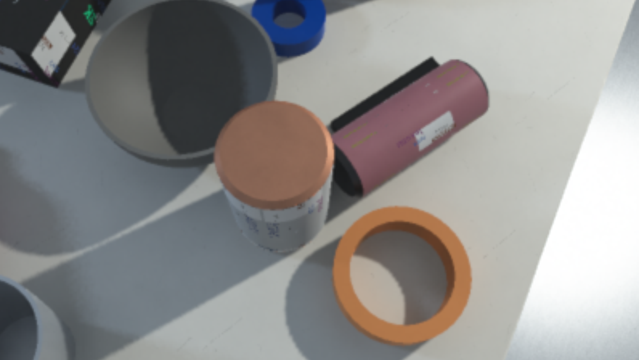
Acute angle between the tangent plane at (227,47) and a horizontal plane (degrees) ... 51
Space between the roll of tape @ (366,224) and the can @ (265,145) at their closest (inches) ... 0.7
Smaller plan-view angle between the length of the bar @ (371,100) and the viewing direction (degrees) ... 50
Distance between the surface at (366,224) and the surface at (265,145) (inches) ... 4.5
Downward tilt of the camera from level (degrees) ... 68
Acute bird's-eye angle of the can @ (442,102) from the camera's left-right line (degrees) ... 36
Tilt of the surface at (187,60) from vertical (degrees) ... 50
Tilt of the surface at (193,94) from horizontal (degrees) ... 0
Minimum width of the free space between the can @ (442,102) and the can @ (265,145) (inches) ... 0.4
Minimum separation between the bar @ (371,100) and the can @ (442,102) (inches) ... 0.4
